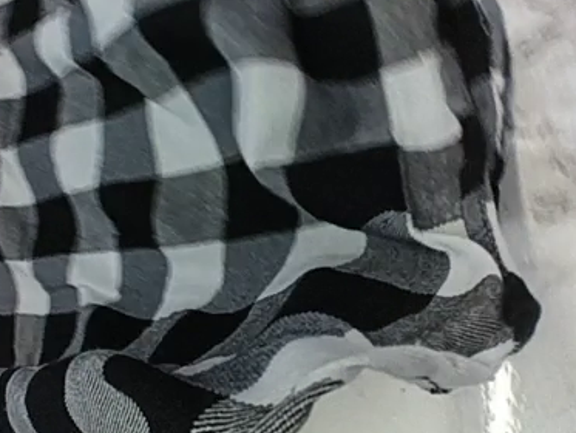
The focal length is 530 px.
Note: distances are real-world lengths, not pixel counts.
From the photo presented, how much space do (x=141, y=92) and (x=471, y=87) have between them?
0.165 metres

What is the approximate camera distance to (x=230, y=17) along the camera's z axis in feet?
0.722

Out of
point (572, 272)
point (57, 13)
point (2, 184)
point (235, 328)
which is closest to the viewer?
point (572, 272)

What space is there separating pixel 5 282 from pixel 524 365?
31.9 centimetres

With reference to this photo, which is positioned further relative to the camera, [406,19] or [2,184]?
[2,184]

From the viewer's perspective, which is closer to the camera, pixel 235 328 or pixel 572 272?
pixel 572 272

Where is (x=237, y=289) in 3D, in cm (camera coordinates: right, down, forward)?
(-2.3, 3.3, 23.8)

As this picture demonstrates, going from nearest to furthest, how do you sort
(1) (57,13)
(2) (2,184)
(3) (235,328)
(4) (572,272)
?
(4) (572,272) < (3) (235,328) < (1) (57,13) < (2) (2,184)

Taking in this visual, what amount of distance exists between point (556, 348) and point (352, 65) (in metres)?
0.139

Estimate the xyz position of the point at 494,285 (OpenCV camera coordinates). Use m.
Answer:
(0.069, 0.023, 0.168)

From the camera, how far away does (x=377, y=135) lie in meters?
0.203

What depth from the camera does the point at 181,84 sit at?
0.247 meters

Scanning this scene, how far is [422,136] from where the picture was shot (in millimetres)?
194

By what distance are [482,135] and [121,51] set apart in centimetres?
18.0

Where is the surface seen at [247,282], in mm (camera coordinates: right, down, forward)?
(-17, 29, 235)

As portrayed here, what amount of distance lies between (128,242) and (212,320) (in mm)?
67

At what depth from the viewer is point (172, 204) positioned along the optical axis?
25.7cm

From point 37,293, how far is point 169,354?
0.128 meters

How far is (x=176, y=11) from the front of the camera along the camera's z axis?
0.233 m

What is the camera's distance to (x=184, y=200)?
25.3 centimetres

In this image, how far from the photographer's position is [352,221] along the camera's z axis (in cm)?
20.7

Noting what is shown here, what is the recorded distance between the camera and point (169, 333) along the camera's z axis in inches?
9.91

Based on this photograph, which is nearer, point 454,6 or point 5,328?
point 454,6
